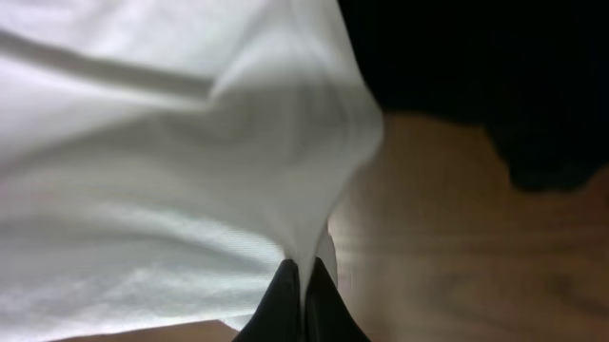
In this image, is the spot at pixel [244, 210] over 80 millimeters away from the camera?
Yes

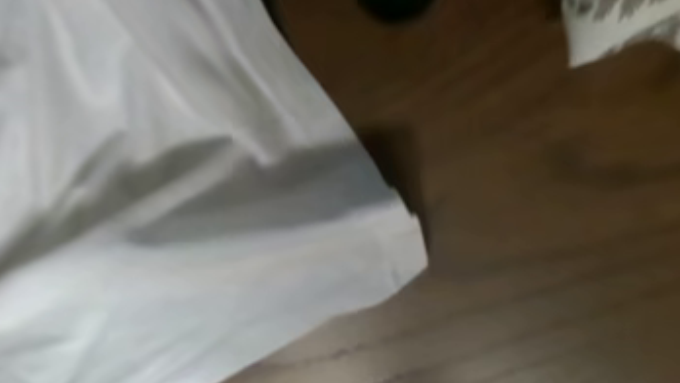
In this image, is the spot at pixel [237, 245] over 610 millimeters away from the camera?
No

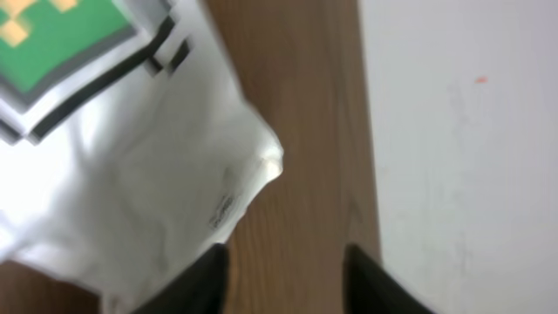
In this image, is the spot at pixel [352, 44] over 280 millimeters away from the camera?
Yes

